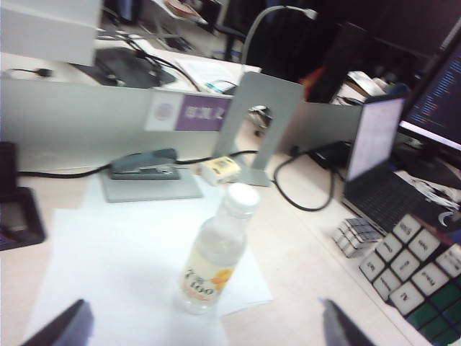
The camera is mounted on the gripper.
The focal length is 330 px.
If the arm drove the camera straight at either of the stapler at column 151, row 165 or the laptop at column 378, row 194 at the same speed, which would leave more time to stop before impact?
the laptop

In this photo, which edge of the laptop faces toward the stapler: right or left?
left

Claim one: the laptop sits left of the stapler. Claim two: the laptop sits right of the stapler. Which claim is true, the second claim or the first claim?
the second claim

Does reaching the stapler with the camera take a longer move than reaching the laptop?
no

